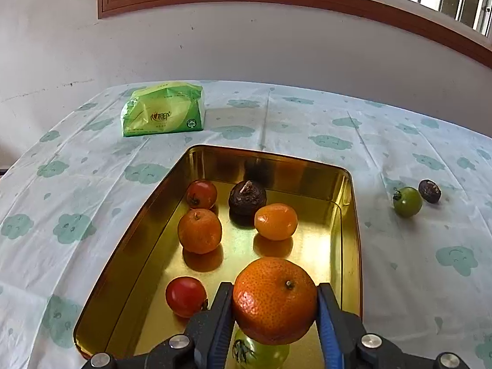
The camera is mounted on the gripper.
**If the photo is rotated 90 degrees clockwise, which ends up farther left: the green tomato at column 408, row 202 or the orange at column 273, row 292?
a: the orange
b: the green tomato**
a

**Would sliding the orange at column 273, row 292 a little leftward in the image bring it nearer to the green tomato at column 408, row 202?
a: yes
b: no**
b

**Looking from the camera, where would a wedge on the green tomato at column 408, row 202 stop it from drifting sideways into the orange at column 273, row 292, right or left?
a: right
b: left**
b

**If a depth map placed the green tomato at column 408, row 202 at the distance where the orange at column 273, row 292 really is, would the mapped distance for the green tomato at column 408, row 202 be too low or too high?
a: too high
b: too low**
b

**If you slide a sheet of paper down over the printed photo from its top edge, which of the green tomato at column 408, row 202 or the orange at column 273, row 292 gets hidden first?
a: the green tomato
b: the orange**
a

